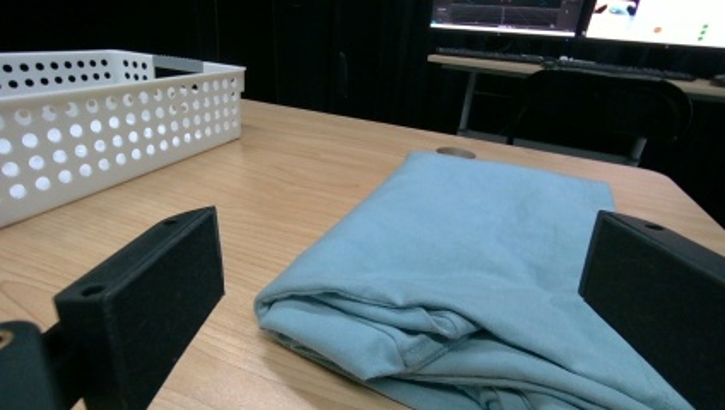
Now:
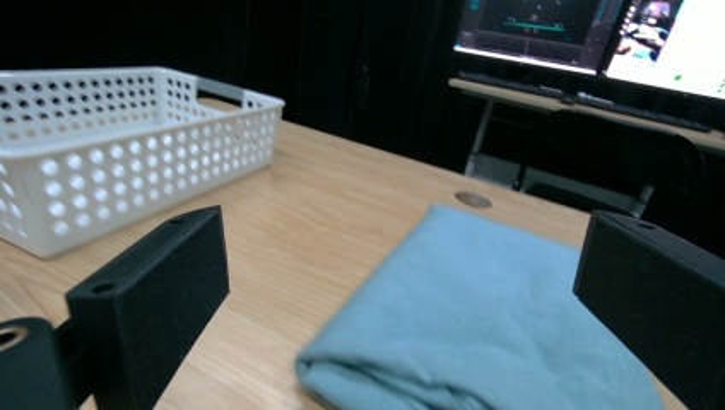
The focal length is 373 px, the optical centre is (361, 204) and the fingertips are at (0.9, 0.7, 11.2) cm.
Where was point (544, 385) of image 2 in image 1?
[536, 300]
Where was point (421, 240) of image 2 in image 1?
[398, 182]
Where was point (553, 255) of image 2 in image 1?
[540, 181]
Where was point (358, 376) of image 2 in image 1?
[322, 309]
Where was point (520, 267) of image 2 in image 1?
[505, 195]
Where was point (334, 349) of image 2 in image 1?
[294, 283]
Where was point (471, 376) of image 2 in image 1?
[450, 294]
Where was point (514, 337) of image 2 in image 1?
[500, 260]
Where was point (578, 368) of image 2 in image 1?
[574, 281]
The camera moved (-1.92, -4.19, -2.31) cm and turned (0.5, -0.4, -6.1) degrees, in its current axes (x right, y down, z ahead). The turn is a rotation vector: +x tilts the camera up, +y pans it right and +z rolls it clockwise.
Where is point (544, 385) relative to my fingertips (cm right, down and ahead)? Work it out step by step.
Same point in image 1: (536, 300)
Lens distortion: small
Without the rotation = (536, 300) rotated by (-0.5, 0.4, 6.1) degrees = (528, 322)
Disparity in y = 322 - 385 = -63 px
Pixels from centre = 322 - 204 = 118 px
Depth = (focal length * move down - pixels from centre * move ahead) / disparity = (373 * (-4.19) - 118 * (-2.31)) / (-63) = (-1562.87 - (-272.58)) / (-63) = -1290.29 / (-63) = 20.5 cm
Right of the camera: about 10.2 cm
Down from the camera: about 10.1 cm
Offset = (right, down, depth) - fingertips = (10.2, 10.1, 20.5) - (0.9, 0.7, 11.2) = (9.3, 9.4, 9.3) cm
Between the fingers? no
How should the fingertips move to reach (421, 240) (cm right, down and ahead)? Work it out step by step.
Same point in image 1: (398, 182)
Lens distortion: small
Without the rotation = (398, 182) rotated by (-0.5, 0.4, 6.1) degrees = (403, 189)
Disparity in y = 189 - 240 = -51 px
Pixels from centre = 189 - 204 = -15 px
Depth = (focal length * move down - pixels from centre * move ahead) / disparity = (373 * (-4.19) - (-15) * (-2.31)) / (-51) = (-1562.87 - 34.65) / (-51) = -1597.52 / (-51) = 31.3 cm
Right of the camera = (x - centre x) * depth / focal length = (421 - 361) * 31.3 / 373 = 5.0 cm
Down from the camera = (y - centre y) * depth / focal length = (240 - 204) * 31.3 / 373 = 3.0 cm
Offset = (right, down, depth) - fingertips = (5.0, 3.0, 31.3) - (0.9, 0.7, 11.2) = (4.1, 2.3, 20.1) cm
Between the fingers? no
